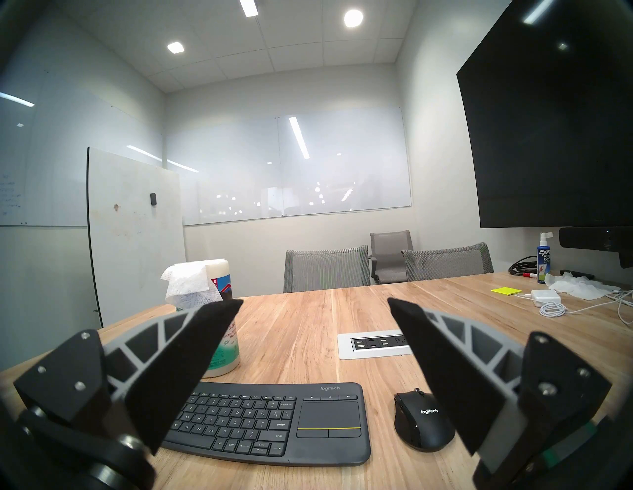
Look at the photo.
1. How much farther away does the black mouse at <423, 421> sit than point <157, 377>, in m?
0.17
2. I need the actual distance from the dark-grey keyboard at <274, 421> to the black mouse at <423, 421>, not the on-screen one. Report lengths in m.
0.18
3. Depth check: which is nearer the camera, point <280, 160> or the dark-grey keyboard at <274, 421>?
dark-grey keyboard at <274, 421>
4. How far away from the viewer does point <84, 144> sit, in m?
1.71
5. Camera distance of point <291, 6>, in m?
1.82
6. Where along the depth axis is point <443, 305>, counting from the camera, in m?
0.70
7. I want to know how far point <225, 109> is from the camera. Report lengths in m.
2.87
